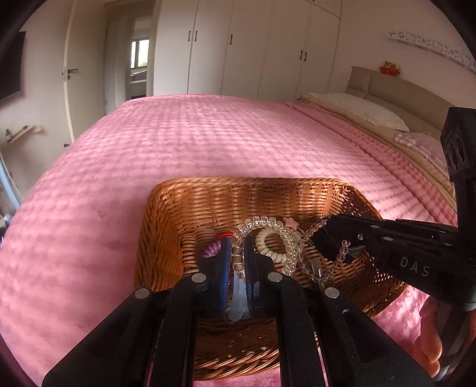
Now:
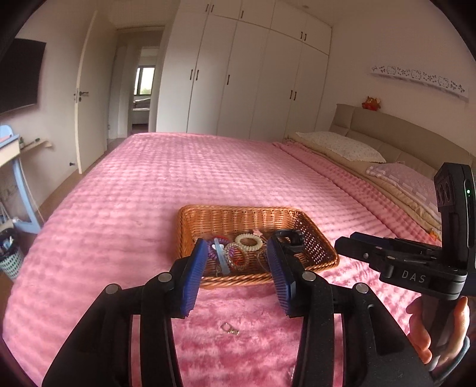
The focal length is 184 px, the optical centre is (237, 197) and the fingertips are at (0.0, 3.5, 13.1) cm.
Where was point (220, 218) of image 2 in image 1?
[228, 201]
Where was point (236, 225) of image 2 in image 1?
[254, 210]
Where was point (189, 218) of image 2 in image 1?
[173, 203]
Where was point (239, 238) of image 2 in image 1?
[264, 235]
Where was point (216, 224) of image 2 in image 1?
[222, 211]
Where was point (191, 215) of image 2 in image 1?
[176, 197]
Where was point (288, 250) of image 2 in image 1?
[346, 256]
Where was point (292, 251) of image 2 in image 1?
[351, 256]
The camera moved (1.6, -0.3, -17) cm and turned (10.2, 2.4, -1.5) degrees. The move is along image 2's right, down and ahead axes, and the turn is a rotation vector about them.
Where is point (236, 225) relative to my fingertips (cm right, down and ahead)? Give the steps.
In image 1: (254, 210)
Lens distortion: small
Without the rotation = (254, 210) rotated by (-10.2, -2.4, 1.5) degrees = (246, 244)
Disparity in y = 244 − 225 = 19 px
Pixels from centre = 244 − 197 = 47 px
Depth = (focal length × move down − pixels from centre × move ahead) ÷ disparity = (184 × (-0.3) − 47 × (-17)) ÷ 19 = (-55.2 − (-799)) ÷ 19 = 743.8 ÷ 19 = 39.1 cm
Right of the camera ≈ -0.4 cm
Down from the camera ≈ 6.0 cm
Offset = (right, down, depth) − fingertips = (-0.4, 6.0, 39.1) − (0.0, 3.5, 13.1) = (-0.4, 2.5, 26.0) cm
Between the fingers? no
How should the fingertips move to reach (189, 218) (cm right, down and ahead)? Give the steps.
In image 1: (173, 203)
Lens distortion: small
Without the rotation = (173, 203) rotated by (-10.2, -2.4, 1.5) degrees = (162, 235)
Disparity in x = 162 − 189 = -27 px
Pixels from centre = 162 − 237 = -75 px
Depth = (focal length × move right − pixels from centre × move ahead) ÷ disparity = (184 × 1.6 − (-75) × (-17)) ÷ (-27) = (294.4 − 1275) ÷ (-27) = -980.6 ÷ (-27) = 36.3 cm
Right of the camera ≈ -9.7 cm
Down from the camera ≈ 4.4 cm
Offset = (right, down, depth) − fingertips = (-9.7, 4.4, 36.3) − (0.0, 3.5, 13.1) = (-9.7, 0.9, 23.2) cm
Between the fingers? no
